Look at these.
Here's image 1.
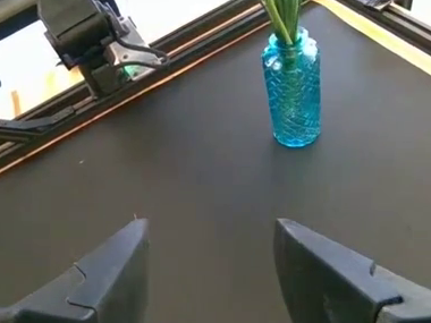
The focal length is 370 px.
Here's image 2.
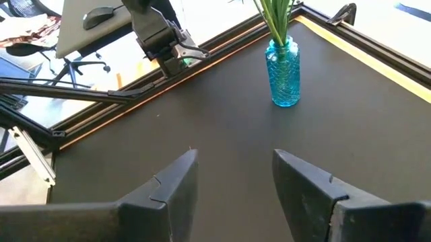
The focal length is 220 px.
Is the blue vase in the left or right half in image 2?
Right.
